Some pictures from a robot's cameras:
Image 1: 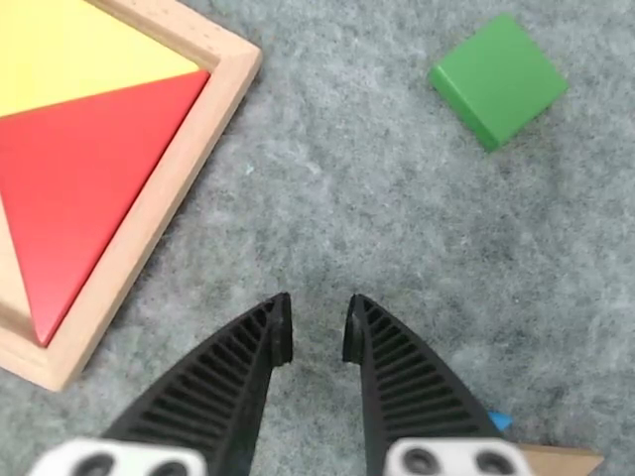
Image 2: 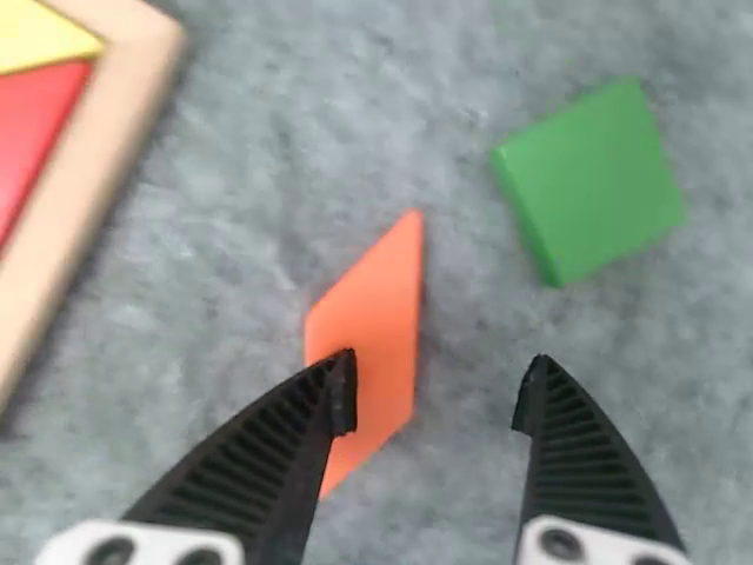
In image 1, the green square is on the right.
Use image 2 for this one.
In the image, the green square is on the right.
